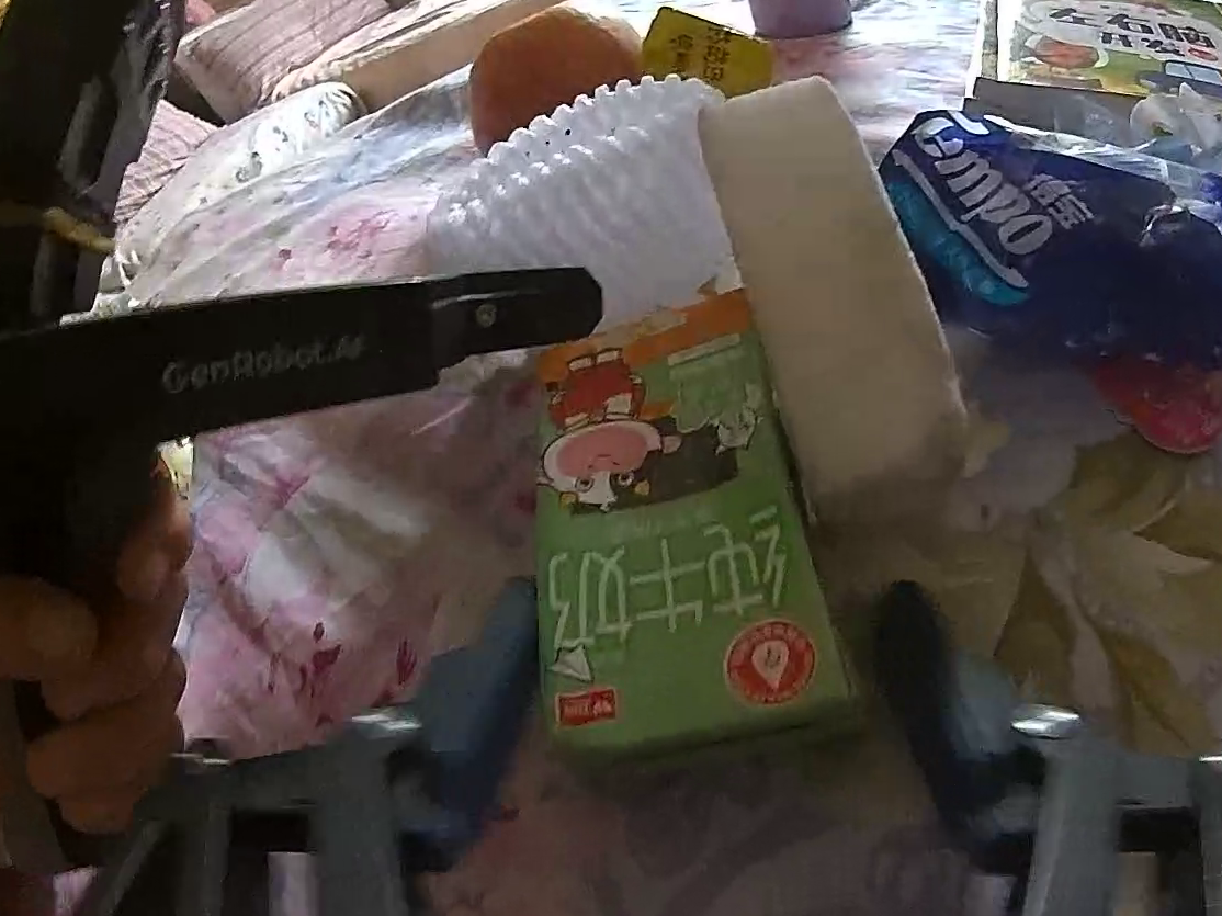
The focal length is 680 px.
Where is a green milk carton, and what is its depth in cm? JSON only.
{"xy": [685, 614], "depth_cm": 9.7}
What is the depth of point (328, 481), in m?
0.174
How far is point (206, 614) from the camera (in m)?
0.154
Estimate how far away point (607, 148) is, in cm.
14.2
